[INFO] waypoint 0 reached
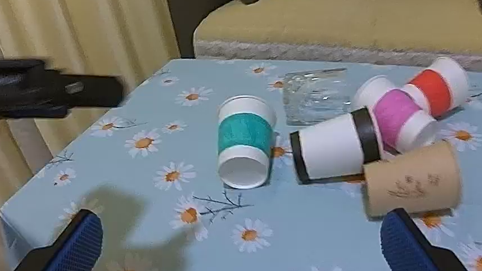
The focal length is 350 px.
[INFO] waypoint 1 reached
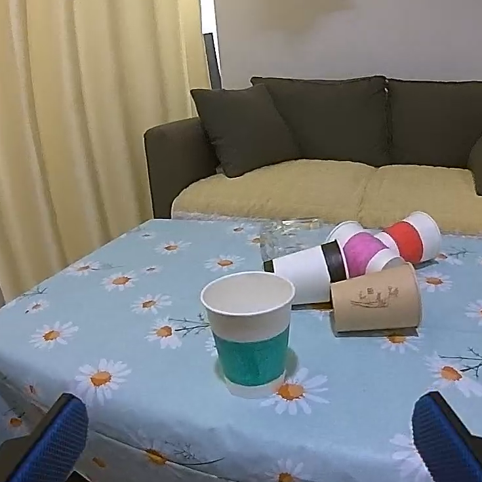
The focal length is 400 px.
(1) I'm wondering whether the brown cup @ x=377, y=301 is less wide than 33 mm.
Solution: no
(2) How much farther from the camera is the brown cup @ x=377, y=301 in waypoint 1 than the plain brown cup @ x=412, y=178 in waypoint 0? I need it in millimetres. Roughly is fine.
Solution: 106 mm
